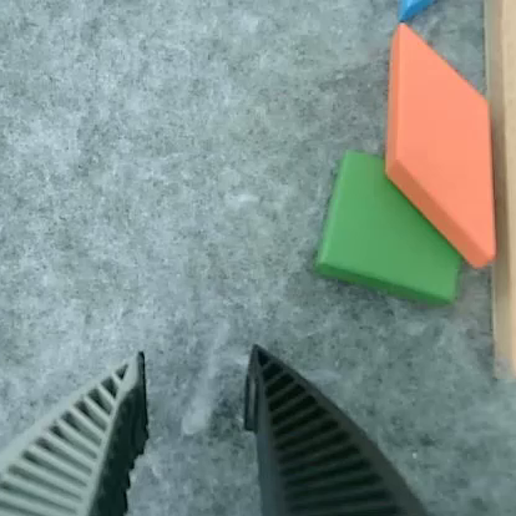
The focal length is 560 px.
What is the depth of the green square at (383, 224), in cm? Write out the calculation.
True size: about 3.1 cm
Opposite edges: (328, 210), (446, 241)
Apparent size = sqrt((446 - 328)^2 + (241 - 210)^2) = 122 px
Distance = focal length * true size / apparent size = 560 * 3.1 / 122 = 14.2 cm
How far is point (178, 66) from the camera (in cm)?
16.7
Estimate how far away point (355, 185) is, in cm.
15.0
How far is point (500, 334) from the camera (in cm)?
14.9
